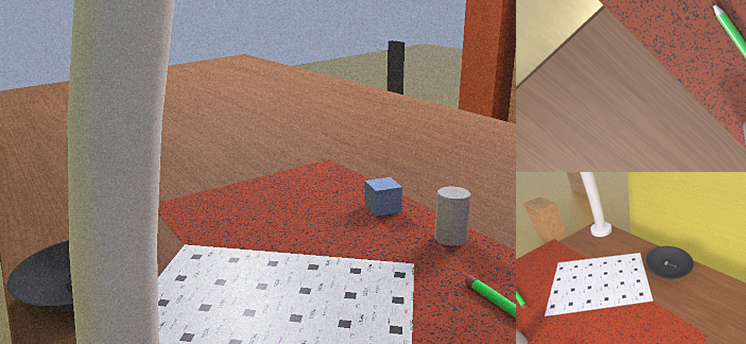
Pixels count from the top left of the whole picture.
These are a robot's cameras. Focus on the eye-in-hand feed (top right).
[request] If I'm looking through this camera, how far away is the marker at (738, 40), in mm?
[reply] 374 mm
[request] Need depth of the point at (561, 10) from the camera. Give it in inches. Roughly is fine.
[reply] 48 in
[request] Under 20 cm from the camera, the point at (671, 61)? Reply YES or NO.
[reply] NO
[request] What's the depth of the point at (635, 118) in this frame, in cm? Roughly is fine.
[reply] 51 cm
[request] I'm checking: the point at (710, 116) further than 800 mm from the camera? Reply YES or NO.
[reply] NO
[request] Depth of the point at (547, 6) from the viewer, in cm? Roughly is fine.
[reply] 123 cm
